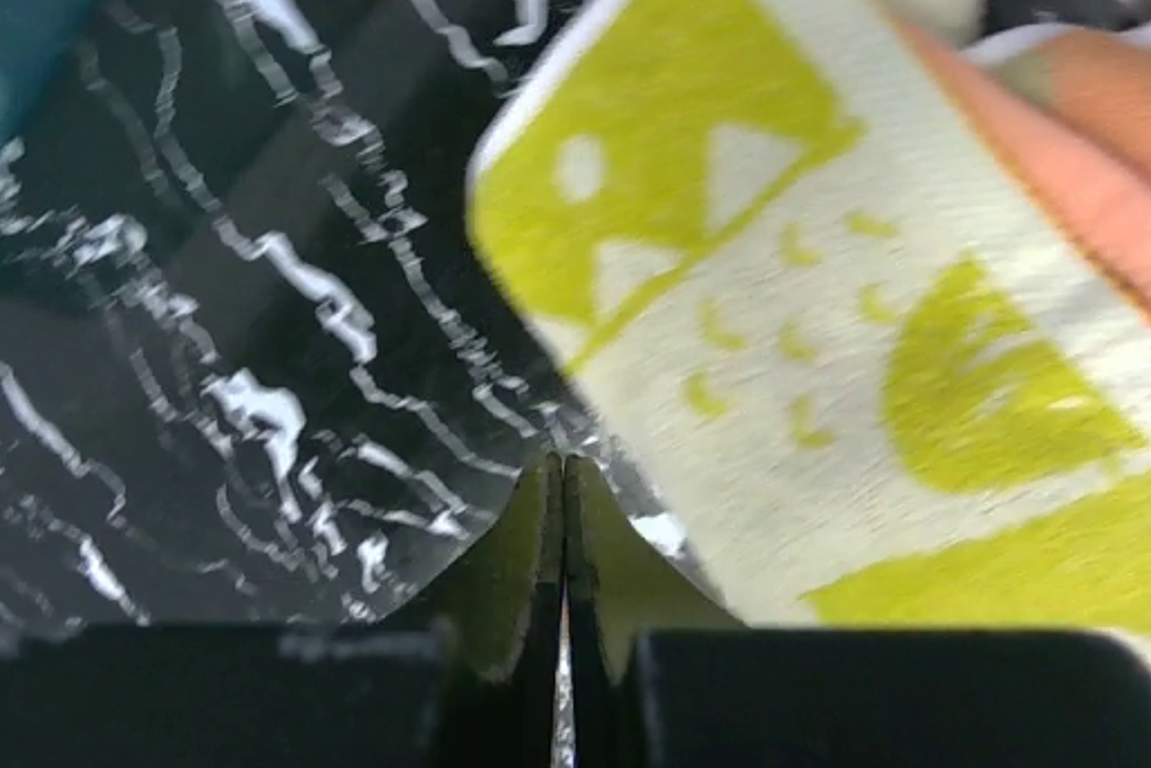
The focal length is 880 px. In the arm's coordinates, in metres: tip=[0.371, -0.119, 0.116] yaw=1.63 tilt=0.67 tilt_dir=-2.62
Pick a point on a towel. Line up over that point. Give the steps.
Towel: at (905, 415)
Going straight down, the gripper lands at: (646, 382)
Error right in the picture ≈ 0.055 m
Error up in the picture ≈ 0.000 m
Picture right, in the arm's axes = (cos(yaw), sin(yaw)) = (cos(1.63), sin(1.63)) = (-0.059, 0.998)
Picture up, in the arm's axes = (-sin(yaw), cos(yaw)) = (-0.998, -0.059)
Move = error right · picture right + error up · picture up = 0.055 · (-0.059, 0.998) + 0.000 · (-0.998, -0.059) = (-0.003, 0.055) m
Goal = tip + move = (0.371, -0.119) + (-0.003, 0.055) = (0.368, -0.064) m
Length of the move = √((-0.003)² + 0.055²) = 0.055 m
Lined up to begin with (within 0.02 m)? 0.055 ≥ 0.02, so no
